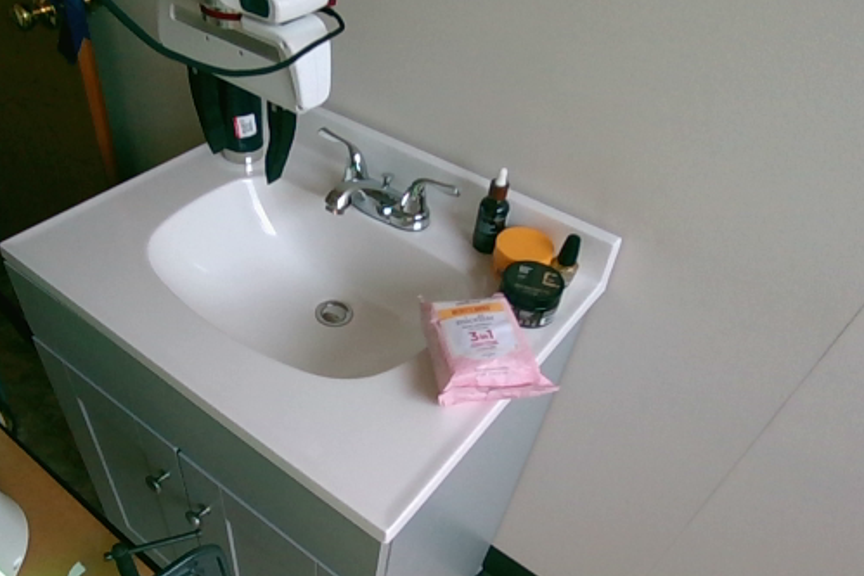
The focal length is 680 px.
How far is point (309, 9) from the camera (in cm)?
55.2
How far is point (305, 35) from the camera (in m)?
0.559
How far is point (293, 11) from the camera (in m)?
0.541
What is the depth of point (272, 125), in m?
0.639
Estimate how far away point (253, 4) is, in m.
0.549
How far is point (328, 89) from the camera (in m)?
0.601
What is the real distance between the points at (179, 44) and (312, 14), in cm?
16.5
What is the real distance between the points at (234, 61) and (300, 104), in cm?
8.3
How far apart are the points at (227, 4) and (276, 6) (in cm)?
5.1
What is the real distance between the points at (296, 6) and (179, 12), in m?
0.158
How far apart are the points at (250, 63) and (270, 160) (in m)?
0.093
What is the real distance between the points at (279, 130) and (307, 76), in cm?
7.9
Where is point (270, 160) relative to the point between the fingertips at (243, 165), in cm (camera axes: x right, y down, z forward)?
3.5, 0.8, -5.0
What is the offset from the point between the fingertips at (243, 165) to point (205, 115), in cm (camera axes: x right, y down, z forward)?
-3.6, -4.7, -1.9
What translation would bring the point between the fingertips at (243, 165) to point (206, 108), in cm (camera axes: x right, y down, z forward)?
-3.3, -5.1, -2.6
